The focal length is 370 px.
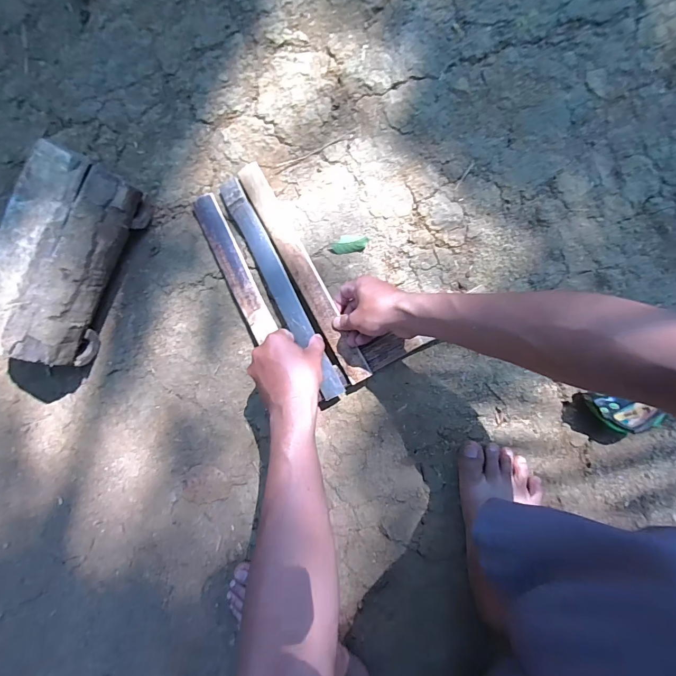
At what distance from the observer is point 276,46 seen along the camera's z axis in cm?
53.2

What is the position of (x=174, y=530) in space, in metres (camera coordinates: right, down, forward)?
(-0.261, 0.305, 0.593)

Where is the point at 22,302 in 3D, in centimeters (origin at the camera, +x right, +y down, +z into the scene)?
(-41.8, -4.7, 48.5)

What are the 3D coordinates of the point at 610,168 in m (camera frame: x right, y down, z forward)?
(0.358, -0.224, 0.482)

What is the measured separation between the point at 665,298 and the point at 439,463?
0.367 m

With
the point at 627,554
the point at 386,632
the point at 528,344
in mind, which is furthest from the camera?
the point at 386,632

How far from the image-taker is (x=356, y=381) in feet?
1.671

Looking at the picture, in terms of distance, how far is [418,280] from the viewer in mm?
526

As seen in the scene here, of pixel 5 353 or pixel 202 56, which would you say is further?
pixel 202 56

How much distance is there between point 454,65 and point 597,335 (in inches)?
17.87

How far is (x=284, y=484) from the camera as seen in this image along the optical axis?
14.22 inches

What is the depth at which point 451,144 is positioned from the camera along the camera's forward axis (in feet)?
1.689

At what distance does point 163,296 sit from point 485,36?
599 millimetres

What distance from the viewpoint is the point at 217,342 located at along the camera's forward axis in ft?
1.842

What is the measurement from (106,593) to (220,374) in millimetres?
425

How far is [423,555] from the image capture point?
0.521 meters

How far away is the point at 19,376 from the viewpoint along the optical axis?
0.624m

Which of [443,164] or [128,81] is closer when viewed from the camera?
[443,164]

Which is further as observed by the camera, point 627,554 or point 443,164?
point 443,164

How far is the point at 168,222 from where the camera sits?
0.577 m

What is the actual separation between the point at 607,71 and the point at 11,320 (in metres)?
0.849

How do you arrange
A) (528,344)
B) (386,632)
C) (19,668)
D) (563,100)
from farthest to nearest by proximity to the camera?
(19,668)
(386,632)
(563,100)
(528,344)

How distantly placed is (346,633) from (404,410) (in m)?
0.337
